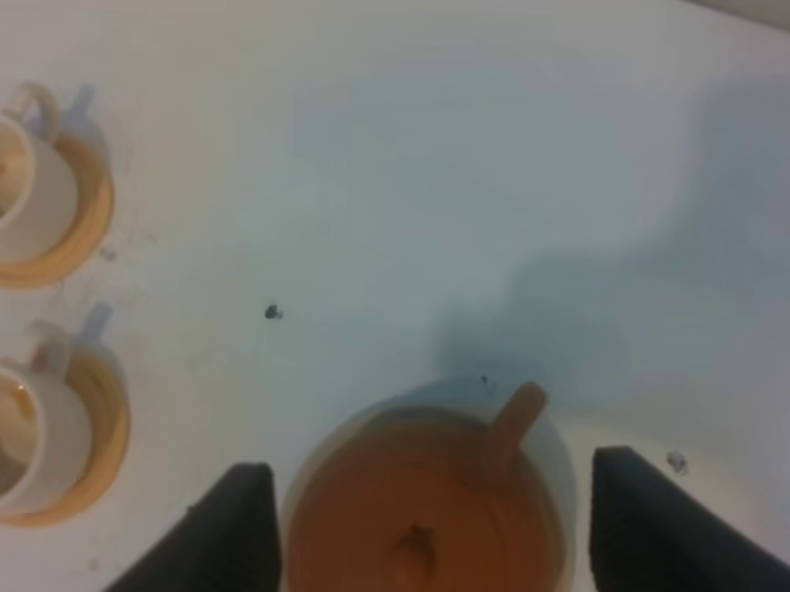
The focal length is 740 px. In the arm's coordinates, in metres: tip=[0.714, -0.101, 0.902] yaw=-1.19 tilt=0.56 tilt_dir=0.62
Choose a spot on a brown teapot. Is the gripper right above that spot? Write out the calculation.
Brown teapot: at (428, 505)
Where the gripper would land: (465, 449)
Offset right in the image ≈ -0.012 m
Offset up in the image ≈ -0.018 m
Image right, in the arm's axes = (cos(yaw), sin(yaw)) = (cos(-1.19), sin(-1.19)) = (0.372, -0.928)
Image up, in the arm's axes = (-sin(yaw), cos(yaw)) = (0.928, 0.372)
Move = offset right × image right + offset up × image up = -0.012 × (0.372, -0.928) + (-0.018) × (0.928, 0.372) = (-0.021, 0.004) m
Target = tip + move = (0.714, -0.101) + (-0.021, 0.004) = (0.693, -0.097) m
Length of the move = √((-0.021)² + 0.004²) = 0.021 m
Lined up (within 0.02 m)? 0.021 ≥ 0.02, so no
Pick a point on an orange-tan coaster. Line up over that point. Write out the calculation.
Orange-tan coaster: at (40, 271)
Where the gripper would land: (465, 449)
Offset right in the image ≈ -0.180 m
Offset up in the image ≈ 0.074 m
Image right, in the arm's axes = (cos(yaw), sin(yaw)) = (cos(-1.19), sin(-1.19)) = (0.372, -0.928)
Image up, in the arm's axes = (-sin(yaw), cos(yaw)) = (0.928, 0.372)
Move = offset right × image right + offset up × image up = -0.180 × (0.372, -0.928) + 0.074 × (0.928, 0.372) = (0.002, 0.195) m
Target = tip + move = (0.714, -0.101) + (0.002, 0.195) = (0.716, 0.094) m
Length of the move = √(0.002² + 0.195²) = 0.195 m
Lined up to begin with (within 0.02 m)? 0.195 ≥ 0.02, so no
